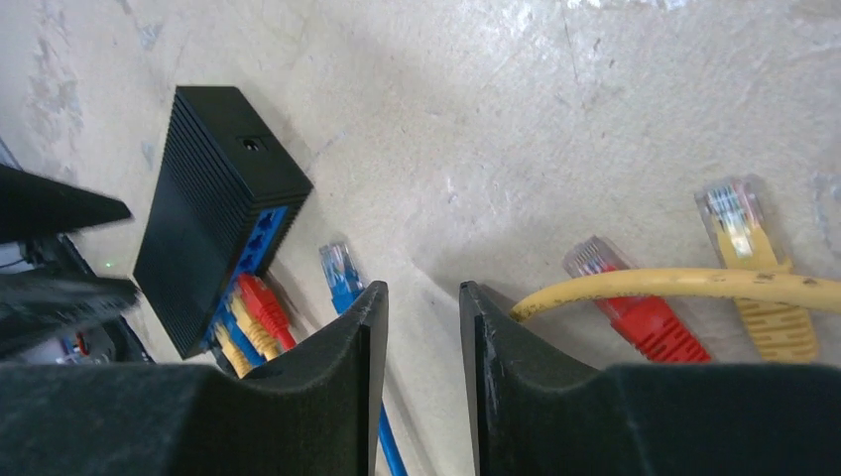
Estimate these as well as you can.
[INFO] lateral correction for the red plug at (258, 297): left
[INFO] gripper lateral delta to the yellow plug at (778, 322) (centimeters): right 8.1
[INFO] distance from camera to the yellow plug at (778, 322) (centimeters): 9.6
